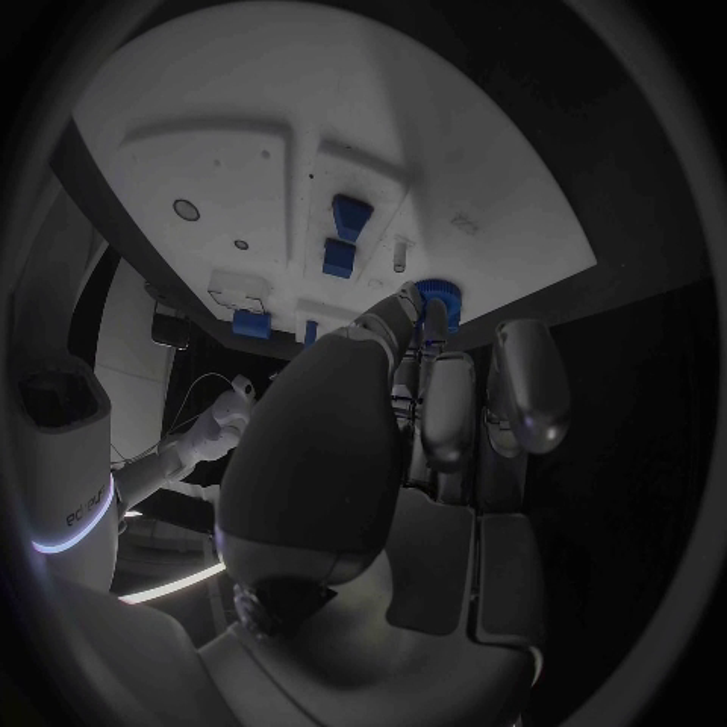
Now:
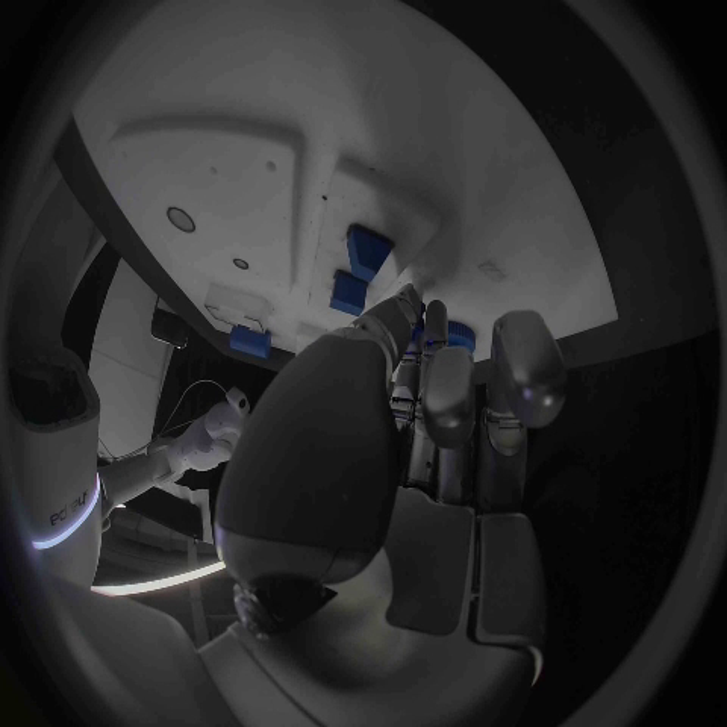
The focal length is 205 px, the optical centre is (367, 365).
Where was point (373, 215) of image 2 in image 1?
[352, 185]
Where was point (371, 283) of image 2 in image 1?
[357, 246]
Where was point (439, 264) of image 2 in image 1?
[417, 223]
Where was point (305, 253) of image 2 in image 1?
[298, 228]
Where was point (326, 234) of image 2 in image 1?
[315, 206]
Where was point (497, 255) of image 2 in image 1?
[467, 209]
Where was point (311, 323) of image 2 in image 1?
[308, 298]
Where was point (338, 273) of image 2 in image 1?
[327, 241]
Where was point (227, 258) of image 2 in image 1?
[229, 240]
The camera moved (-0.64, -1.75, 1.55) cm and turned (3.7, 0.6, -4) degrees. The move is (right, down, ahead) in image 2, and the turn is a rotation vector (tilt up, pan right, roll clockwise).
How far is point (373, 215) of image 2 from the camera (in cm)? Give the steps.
Same point in image 1: (352, 185)
Lens distortion: too large to triangulate
Depth ~ 8.3 cm
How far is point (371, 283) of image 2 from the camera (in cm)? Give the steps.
Same point in image 1: (357, 246)
Lens distortion: too large to triangulate
Depth ~ 13.2 cm
